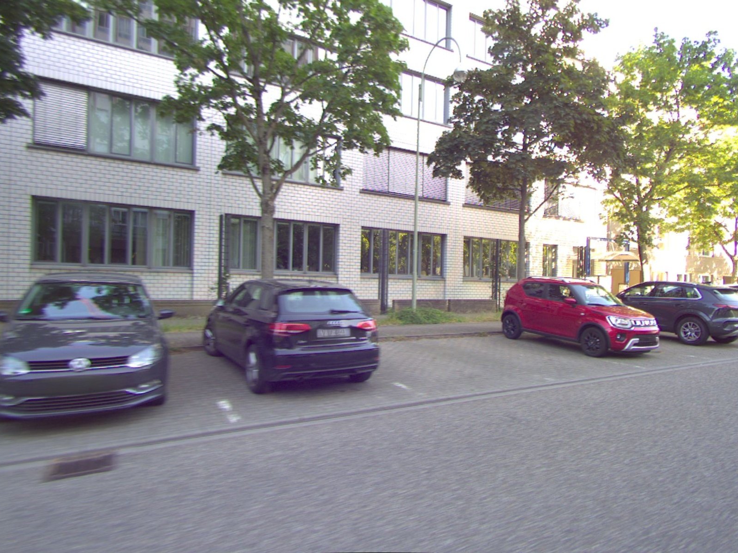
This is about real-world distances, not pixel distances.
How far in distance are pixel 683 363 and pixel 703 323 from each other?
3631mm

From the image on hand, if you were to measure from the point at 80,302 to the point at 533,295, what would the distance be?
9993 millimetres

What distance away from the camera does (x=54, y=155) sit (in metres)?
14.2

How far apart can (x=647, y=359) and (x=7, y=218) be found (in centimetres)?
1726

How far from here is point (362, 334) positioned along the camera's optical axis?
19.7 ft

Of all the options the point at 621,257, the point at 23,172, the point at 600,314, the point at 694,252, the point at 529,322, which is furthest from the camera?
the point at 694,252

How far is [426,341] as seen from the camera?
34.3ft

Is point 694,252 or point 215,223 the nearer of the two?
point 215,223

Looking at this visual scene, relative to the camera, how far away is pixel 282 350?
552cm

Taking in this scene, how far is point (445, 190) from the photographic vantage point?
21.6 metres

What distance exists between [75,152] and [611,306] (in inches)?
623

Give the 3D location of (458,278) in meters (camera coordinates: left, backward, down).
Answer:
(-4.36, -21.95, 0.07)

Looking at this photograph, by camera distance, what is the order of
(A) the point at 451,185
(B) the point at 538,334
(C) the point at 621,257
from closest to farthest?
1. (B) the point at 538,334
2. (A) the point at 451,185
3. (C) the point at 621,257

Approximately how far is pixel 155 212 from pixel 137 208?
57cm

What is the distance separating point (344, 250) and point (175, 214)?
6498 millimetres

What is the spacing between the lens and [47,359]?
439 centimetres

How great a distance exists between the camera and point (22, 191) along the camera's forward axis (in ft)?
45.5

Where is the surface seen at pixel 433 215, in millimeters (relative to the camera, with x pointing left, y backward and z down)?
(-3050, -21235, -2756)

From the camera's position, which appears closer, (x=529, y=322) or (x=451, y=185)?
(x=529, y=322)

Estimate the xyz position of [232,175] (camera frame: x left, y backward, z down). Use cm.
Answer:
(498, -1682, -356)

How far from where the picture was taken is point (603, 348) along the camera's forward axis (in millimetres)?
9311

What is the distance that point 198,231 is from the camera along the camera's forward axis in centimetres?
1626

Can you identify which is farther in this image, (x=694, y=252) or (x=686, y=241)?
(x=694, y=252)
